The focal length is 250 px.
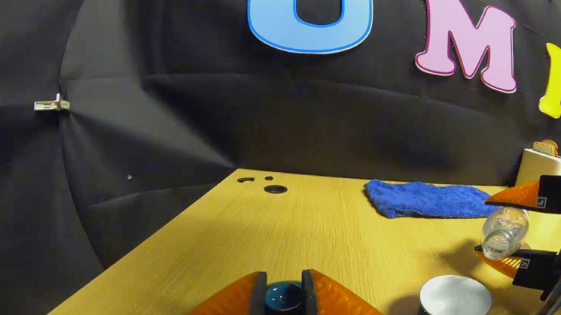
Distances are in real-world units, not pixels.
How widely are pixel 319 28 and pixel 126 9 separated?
1.805 ft

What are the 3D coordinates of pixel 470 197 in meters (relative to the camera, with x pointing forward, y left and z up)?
(0.433, -0.457, -0.106)

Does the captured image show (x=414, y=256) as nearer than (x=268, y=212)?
Yes

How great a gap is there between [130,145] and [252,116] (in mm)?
346

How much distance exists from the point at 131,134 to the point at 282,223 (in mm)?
476

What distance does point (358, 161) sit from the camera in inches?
23.46

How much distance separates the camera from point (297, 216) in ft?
1.399

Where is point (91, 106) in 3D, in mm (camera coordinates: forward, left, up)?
(458, 485, 153)

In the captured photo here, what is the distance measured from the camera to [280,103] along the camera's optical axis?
21.94 inches

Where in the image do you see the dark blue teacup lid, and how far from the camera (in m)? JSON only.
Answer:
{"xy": [284, 296], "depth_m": 0.114}

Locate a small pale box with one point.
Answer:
(542, 165)

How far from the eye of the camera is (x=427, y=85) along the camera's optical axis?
470 mm

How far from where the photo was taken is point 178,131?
23.91 inches

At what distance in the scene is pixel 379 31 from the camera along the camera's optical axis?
1.442ft

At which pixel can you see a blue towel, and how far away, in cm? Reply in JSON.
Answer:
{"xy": [429, 198], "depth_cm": 45.0}

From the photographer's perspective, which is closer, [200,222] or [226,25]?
[200,222]

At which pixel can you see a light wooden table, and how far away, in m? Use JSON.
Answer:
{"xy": [278, 227], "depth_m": 0.384}

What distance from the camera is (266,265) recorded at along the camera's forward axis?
0.918 ft

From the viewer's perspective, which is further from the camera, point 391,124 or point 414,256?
point 391,124

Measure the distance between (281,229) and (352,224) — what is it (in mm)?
129

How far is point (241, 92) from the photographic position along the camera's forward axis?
1.827ft
